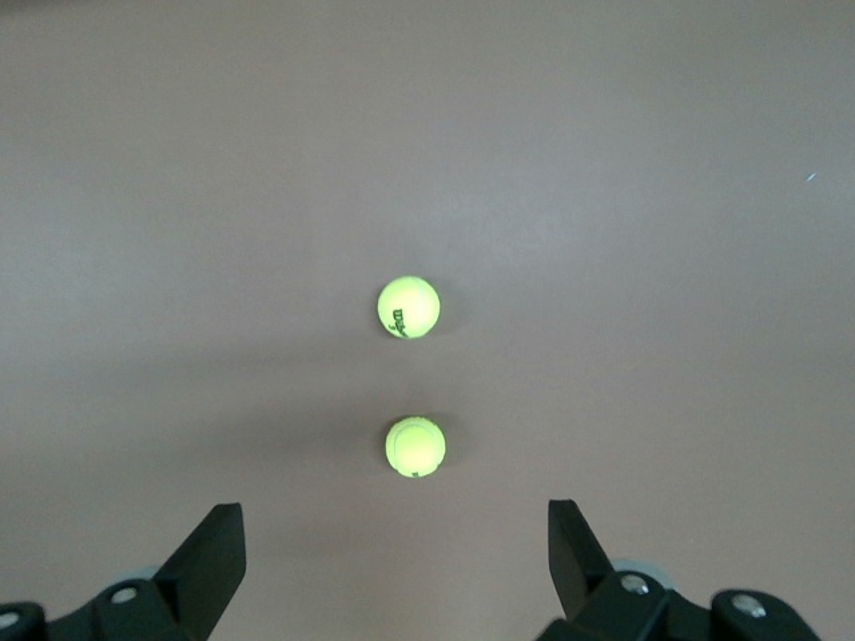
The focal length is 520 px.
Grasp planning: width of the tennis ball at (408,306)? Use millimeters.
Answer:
Probably around 66 mm.
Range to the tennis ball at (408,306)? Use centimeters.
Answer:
54.2 cm.
